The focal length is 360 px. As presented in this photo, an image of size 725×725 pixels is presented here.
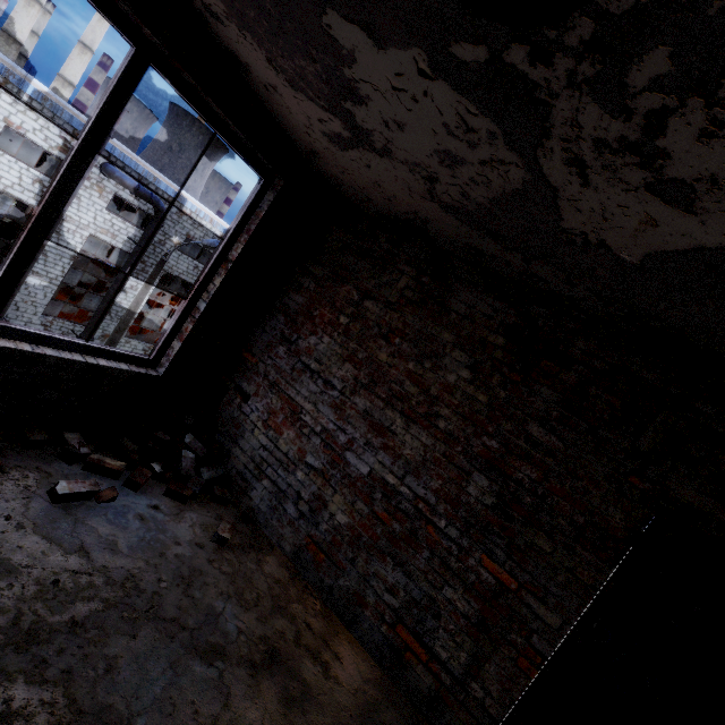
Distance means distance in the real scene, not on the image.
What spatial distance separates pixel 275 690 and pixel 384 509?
1.37 meters

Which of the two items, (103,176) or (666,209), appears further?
(103,176)

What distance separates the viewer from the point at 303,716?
2182 mm

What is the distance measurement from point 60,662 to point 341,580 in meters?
1.93

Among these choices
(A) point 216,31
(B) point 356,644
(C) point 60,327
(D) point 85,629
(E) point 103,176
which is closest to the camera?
(D) point 85,629

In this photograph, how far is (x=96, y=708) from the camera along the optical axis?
65.5 inches

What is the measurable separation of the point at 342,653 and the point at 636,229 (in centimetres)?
336

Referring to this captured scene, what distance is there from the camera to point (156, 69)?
7.81 ft

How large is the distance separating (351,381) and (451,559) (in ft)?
5.58

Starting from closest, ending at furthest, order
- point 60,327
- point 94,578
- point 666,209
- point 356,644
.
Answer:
point 666,209 < point 94,578 < point 356,644 < point 60,327

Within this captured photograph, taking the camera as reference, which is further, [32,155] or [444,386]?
[32,155]

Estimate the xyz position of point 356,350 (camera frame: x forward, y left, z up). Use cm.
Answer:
(353, 6, 12)

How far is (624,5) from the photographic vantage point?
0.96 m

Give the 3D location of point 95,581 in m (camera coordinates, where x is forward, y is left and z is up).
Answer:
(2.16, 1.59, -1.31)

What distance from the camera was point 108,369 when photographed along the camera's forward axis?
3.09 m

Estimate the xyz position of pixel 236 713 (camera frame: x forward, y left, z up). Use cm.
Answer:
(199, 69, -192)

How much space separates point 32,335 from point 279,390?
6.49ft

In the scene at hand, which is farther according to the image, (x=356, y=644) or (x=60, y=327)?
(x=60, y=327)

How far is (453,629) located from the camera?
2.72 m

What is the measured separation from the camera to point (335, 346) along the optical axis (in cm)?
363

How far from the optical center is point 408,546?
117 inches

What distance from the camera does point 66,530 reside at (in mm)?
2336

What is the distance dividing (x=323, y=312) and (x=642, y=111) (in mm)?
2925
